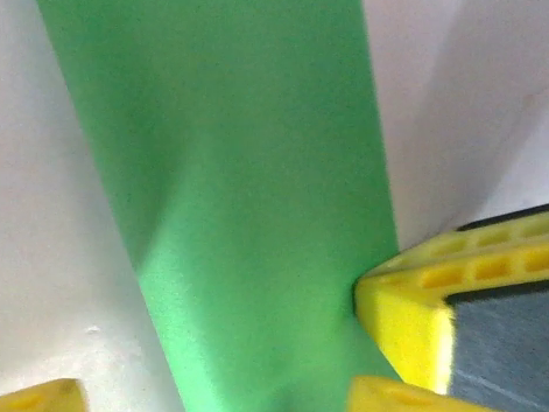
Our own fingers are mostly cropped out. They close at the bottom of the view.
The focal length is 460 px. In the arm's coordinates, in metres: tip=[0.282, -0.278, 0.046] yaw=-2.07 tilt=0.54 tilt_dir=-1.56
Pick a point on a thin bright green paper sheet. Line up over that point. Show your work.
Thin bright green paper sheet: pixel (215, 65)
Where the gripper would land: (160, 342)
Gap right in the picture ≈ 0.016 m
Gap up in the picture ≈ 0.069 m
Picture right, in the arm's axes = (cos(yaw), sin(yaw)) = (cos(-2.07), sin(-2.07)) = (-0.479, -0.878)
Picture up, in the arm's axes = (-sin(yaw), cos(yaw)) = (0.878, -0.479)
Move = gap right · picture right + gap up · picture up = 0.016 · (-0.479, -0.878) + 0.069 · (0.878, -0.479) = (0.053, -0.047) m
Target = tip + move = (0.282, -0.278) + (0.053, -0.047) = (0.335, -0.325) m
Distance to move = √(0.053² + (-0.047)²) = 0.071 m
Lined up already (within 0.02 m)? 0.071 ≥ 0.02, so no
